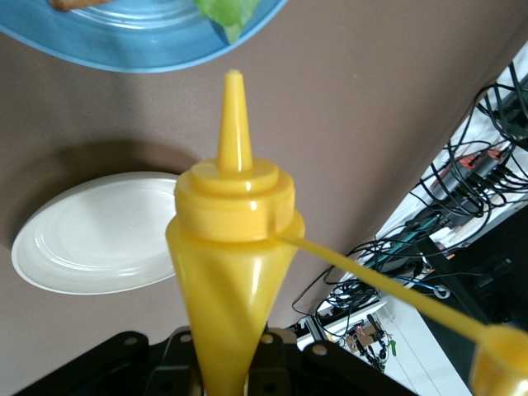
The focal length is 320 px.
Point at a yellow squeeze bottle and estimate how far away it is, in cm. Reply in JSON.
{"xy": [235, 200], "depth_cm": 9.0}
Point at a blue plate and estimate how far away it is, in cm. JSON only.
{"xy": [133, 36], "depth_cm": 18.2}
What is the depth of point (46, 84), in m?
0.196
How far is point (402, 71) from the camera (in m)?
0.325
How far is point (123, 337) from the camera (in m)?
0.113
